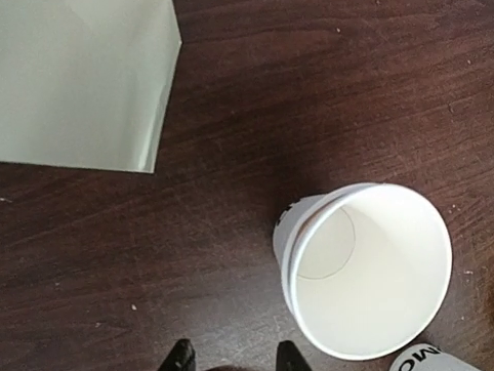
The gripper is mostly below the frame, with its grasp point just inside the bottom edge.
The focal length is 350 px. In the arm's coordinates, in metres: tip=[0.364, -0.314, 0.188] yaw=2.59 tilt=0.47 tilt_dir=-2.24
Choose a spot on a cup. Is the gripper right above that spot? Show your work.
Cup: pixel (363, 249)
Where the gripper would land: (222, 253)
Gap right in the image ≈ 0.106 m
Gap up in the image ≈ 0.007 m
Image right, in the arm's axes = (cos(yaw), sin(yaw)) = (cos(2.59), sin(2.59)) = (-0.852, 0.524)
Image up, in the arm's axes = (-sin(yaw), cos(yaw)) = (-0.524, -0.852)
Move = gap right × image right + gap up × image up = 0.106 × (-0.852, 0.524) + 0.007 × (-0.524, -0.852) = (-0.094, 0.050) m
New position = tip + move = (0.364, -0.314) + (-0.094, 0.050) = (0.270, -0.264) m
Distance to move = √((-0.094)² + 0.050²) = 0.106 m
Lined up (within 0.02 m)? 0.106 ≥ 0.02, so no
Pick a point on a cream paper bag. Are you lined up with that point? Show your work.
Cream paper bag: pixel (37, 38)
Where the gripper would land: (222, 253)
Gap right in the image ≈ -0.053 m
Gap up in the image ≈ 0.088 m
Image right, in the arm's axes = (cos(yaw), sin(yaw)) = (cos(2.59), sin(2.59)) = (-0.852, 0.524)
Image up, in the arm's axes = (-sin(yaw), cos(yaw)) = (-0.524, -0.852)
Move = gap right × image right + gap up × image up = -0.053 × (-0.852, 0.524) + 0.088 × (-0.524, -0.852) = (-0.001, -0.103) m
New position = tip + move = (0.364, -0.314) + (-0.001, -0.103) = (0.363, -0.417) m
Distance to move = √((-0.001)² + (-0.103)²) = 0.103 m
Lined up (within 0.02 m)? 0.103 ≥ 0.02, so no
